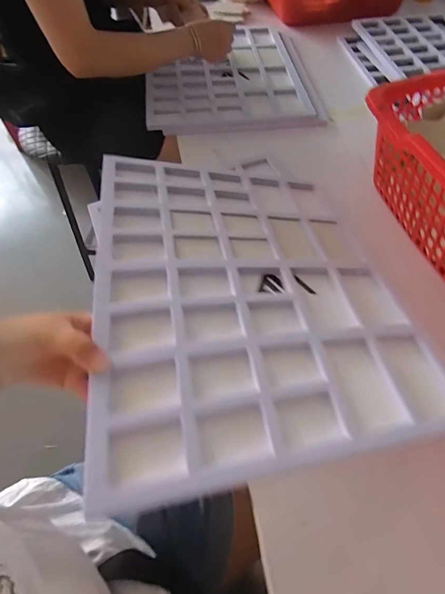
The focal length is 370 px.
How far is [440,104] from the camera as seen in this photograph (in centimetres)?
57.1

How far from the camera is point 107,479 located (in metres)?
0.288

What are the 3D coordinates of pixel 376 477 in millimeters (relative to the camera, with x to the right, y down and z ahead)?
(174, 198, 424)

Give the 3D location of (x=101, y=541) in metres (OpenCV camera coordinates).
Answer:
(-0.110, 0.225, 0.390)

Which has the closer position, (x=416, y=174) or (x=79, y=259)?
(x=416, y=174)

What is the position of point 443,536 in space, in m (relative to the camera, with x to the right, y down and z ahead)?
(0.230, 0.245, 0.394)

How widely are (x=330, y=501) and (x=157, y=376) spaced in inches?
9.87

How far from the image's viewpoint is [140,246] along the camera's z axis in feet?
1.384

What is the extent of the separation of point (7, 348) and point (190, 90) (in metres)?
0.711

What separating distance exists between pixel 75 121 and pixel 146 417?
2.527ft

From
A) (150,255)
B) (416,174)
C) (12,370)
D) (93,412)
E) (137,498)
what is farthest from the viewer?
(416,174)

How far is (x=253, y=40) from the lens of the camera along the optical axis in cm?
94.1

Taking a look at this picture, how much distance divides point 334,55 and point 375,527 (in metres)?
1.063

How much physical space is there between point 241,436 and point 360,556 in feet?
0.739

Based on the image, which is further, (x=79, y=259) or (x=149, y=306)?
(x=79, y=259)

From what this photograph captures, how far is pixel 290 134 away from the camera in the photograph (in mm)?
773

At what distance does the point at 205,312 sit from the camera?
1.222ft

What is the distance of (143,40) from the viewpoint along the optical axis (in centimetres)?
72.0

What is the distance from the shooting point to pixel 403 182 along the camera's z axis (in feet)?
1.741

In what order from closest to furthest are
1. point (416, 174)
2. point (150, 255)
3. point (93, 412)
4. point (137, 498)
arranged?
point (137, 498) → point (93, 412) → point (150, 255) → point (416, 174)

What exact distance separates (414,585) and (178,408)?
0.992ft

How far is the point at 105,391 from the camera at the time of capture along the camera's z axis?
32.1 cm
